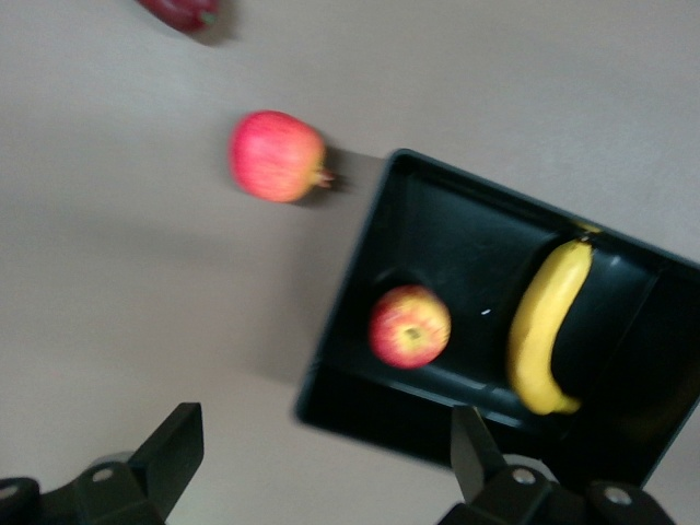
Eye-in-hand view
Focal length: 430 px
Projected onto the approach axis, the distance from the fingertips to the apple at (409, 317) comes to 20.9 centimetres.
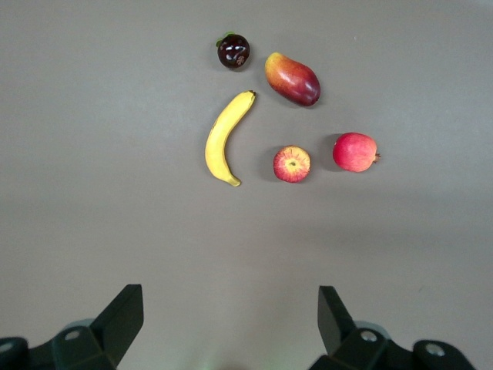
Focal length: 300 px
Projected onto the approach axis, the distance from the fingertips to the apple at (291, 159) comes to 40.2 centimetres.
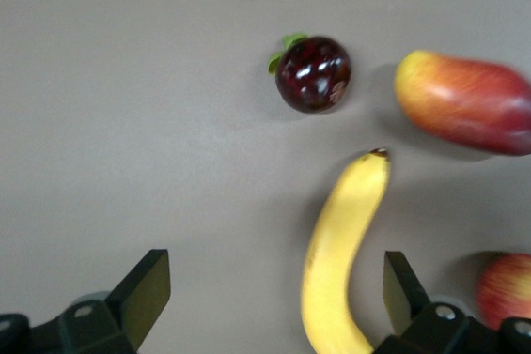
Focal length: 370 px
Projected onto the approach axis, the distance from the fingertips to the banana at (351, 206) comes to 11.8 centimetres.
